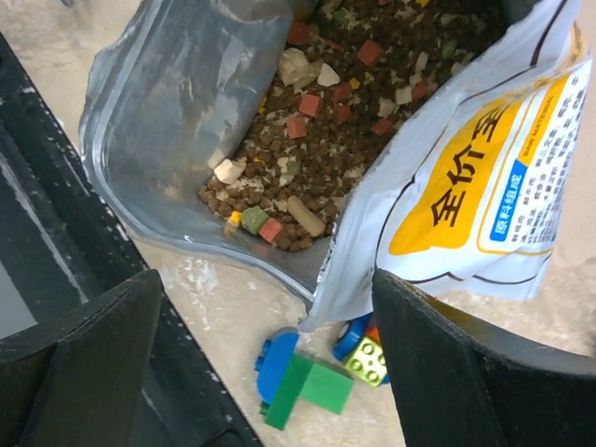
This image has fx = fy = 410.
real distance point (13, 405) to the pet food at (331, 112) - 27 centimeters
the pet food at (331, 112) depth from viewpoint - 29 centimeters
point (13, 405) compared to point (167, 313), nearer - point (13, 405)
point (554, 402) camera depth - 6 centimeters
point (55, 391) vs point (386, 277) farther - point (386, 277)
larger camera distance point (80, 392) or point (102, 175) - point (102, 175)
